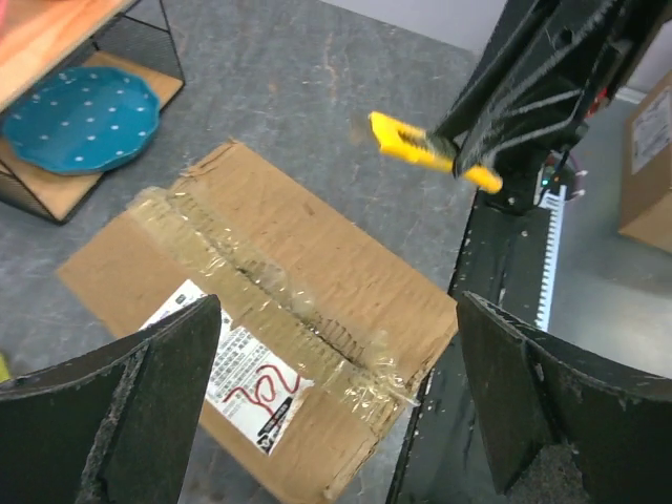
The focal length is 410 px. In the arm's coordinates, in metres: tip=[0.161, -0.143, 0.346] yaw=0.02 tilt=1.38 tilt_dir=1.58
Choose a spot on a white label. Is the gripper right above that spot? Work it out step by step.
White label: at (236, 373)
Going straight down, the gripper lands at: (326, 385)
Offset right in the image ≈ -0.061 m
Offset up in the image ≈ 0.007 m
Image right, in the arm's axes = (cos(yaw), sin(yaw)) = (cos(0.02), sin(0.02)) = (1.000, 0.020)
Image up, in the arm's axes = (-sin(yaw), cos(yaw)) = (-0.020, 1.000)
Move = offset right * image right + offset up * image up = -0.061 * (1.000, 0.020) + 0.007 * (-0.020, 1.000) = (-0.061, 0.006) m
Target = tip + move = (0.161, -0.143) + (-0.061, 0.006) = (0.100, -0.137) m
Length of the move = sqrt((-0.061)^2 + 0.006^2) = 0.061 m
Lined up (within 0.02 m)? 0.061 >= 0.02, so no
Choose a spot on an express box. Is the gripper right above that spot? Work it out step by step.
Express box: at (315, 263)
Going straight down, the gripper lands at: (326, 385)
Offset right in the image ≈ -0.010 m
Offset up in the image ≈ 0.096 m
Image right, in the arm's axes = (cos(yaw), sin(yaw)) = (cos(0.02), sin(0.02)) = (1.000, 0.020)
Image up, in the arm's axes = (-sin(yaw), cos(yaw)) = (-0.020, 1.000)
Move = offset right * image right + offset up * image up = -0.010 * (1.000, 0.020) + 0.096 * (-0.020, 1.000) = (-0.012, 0.096) m
Target = tip + move = (0.161, -0.143) + (-0.012, 0.096) = (0.149, -0.047) m
Length of the move = sqrt((-0.012)^2 + 0.096^2) = 0.097 m
Lined up (within 0.02 m)? 0.097 >= 0.02, so no
